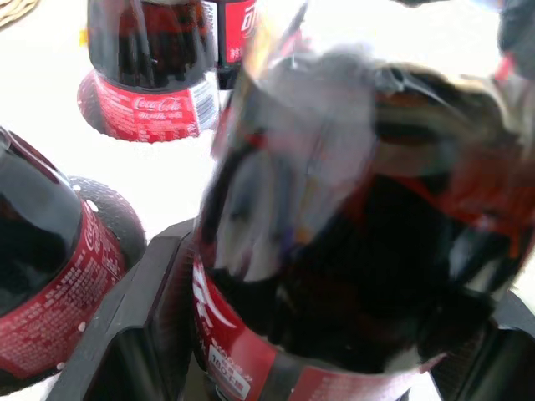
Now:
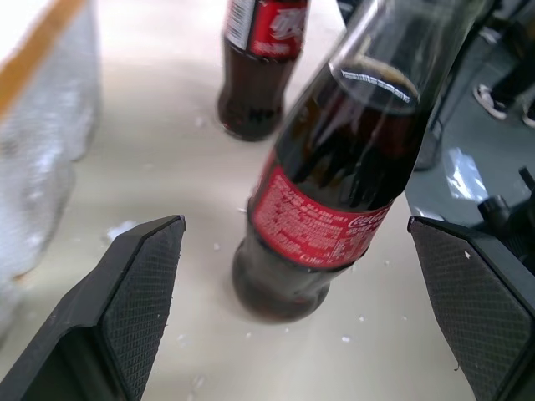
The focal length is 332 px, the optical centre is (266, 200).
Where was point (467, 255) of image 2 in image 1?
on the gripper
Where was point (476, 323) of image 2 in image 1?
on the gripper
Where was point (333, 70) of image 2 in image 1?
moved
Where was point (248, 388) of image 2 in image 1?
out of view
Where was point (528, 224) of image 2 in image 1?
out of view
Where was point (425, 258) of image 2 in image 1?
on the gripper
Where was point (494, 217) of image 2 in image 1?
out of view
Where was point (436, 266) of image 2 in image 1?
on the gripper
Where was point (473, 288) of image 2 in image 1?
on the gripper
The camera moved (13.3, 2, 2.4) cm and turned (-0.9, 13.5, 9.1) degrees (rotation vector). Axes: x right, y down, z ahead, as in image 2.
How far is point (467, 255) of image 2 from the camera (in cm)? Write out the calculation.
Match in image 1: it moves with the camera, so can't triangulate
Depth by eye ≈ 7.5 cm
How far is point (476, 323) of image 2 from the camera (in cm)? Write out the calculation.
Match in image 1: it moves with the camera, so can't triangulate
Depth by eye ≈ 7.1 cm
